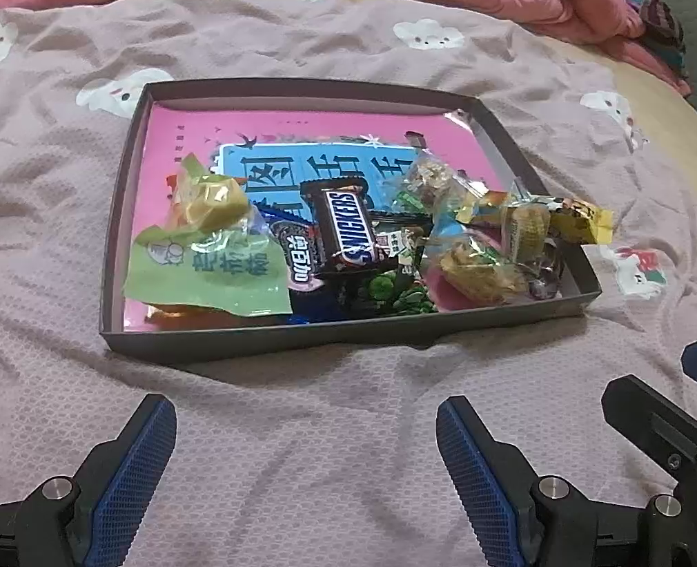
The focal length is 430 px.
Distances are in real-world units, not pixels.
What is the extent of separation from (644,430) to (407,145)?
0.963 ft

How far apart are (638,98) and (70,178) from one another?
1.08 m

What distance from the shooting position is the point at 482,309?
0.23m

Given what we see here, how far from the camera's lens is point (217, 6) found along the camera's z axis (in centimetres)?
42.2

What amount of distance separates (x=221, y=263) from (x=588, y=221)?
0.23 metres

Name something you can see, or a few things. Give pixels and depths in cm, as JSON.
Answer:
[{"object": "yellow wrapped sweet", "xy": [209, 203], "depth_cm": 19.6}, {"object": "pale green packet", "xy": [209, 275], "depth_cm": 19.4}, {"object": "green-patterned wrapper", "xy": [399, 296], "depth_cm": 23.1}, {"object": "shallow dark grey tray", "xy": [209, 344], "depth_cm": 19.1}, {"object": "yellow packet", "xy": [585, 224], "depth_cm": 25.7}]

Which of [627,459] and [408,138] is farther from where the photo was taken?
[408,138]

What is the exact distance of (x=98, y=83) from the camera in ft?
1.04

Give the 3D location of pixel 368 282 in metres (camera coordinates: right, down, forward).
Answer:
(0.011, -0.001, 0.227)

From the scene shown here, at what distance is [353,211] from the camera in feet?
0.74

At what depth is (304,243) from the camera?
0.23 metres

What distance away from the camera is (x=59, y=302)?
7.80 inches

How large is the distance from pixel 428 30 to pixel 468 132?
0.744 ft

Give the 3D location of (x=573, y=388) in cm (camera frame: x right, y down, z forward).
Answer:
(14.7, 6.6, 24.2)

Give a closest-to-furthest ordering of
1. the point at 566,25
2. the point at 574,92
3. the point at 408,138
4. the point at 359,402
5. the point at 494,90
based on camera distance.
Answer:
1. the point at 359,402
2. the point at 408,138
3. the point at 494,90
4. the point at 574,92
5. the point at 566,25

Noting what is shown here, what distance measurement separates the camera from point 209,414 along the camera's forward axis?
0.19 meters

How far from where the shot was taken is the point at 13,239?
8.72 inches

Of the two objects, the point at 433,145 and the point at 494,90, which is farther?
the point at 494,90
